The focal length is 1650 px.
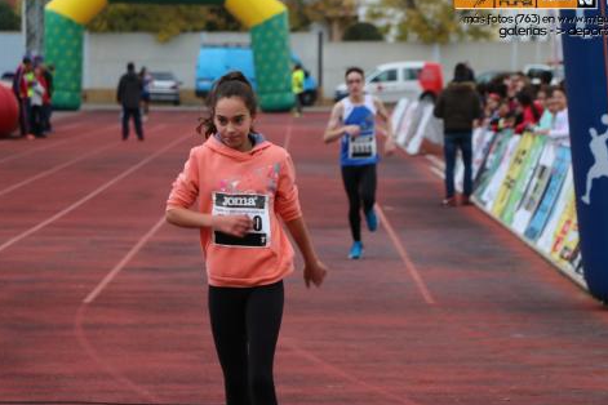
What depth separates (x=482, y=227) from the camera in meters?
19.1

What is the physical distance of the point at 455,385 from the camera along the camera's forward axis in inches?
371

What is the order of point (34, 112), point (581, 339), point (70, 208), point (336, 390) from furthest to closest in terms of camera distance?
point (34, 112), point (70, 208), point (581, 339), point (336, 390)

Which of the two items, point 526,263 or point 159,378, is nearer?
point 159,378

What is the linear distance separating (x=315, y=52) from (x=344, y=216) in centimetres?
5038

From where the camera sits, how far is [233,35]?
71310mm

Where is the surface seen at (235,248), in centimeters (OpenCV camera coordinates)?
(-28, 19, 672)

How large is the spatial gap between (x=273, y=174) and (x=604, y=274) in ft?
19.5

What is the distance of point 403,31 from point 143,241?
185 ft

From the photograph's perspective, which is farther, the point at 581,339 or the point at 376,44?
the point at 376,44

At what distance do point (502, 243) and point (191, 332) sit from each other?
6745mm

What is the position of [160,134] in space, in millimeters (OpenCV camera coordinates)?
(-3555, -1682, 40851)

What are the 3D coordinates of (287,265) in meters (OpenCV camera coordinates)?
(-0.07, 0.26, 6.83)

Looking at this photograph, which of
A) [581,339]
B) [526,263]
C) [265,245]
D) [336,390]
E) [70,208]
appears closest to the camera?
[265,245]

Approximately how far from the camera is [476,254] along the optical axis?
16.4m

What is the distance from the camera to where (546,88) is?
22969 mm

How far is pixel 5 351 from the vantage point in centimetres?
1043

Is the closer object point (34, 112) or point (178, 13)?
point (34, 112)

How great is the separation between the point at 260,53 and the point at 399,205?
94.0 ft

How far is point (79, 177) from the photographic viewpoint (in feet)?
85.8

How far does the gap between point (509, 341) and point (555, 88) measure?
9.23 meters

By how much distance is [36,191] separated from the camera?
23330mm

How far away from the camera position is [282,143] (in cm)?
3736
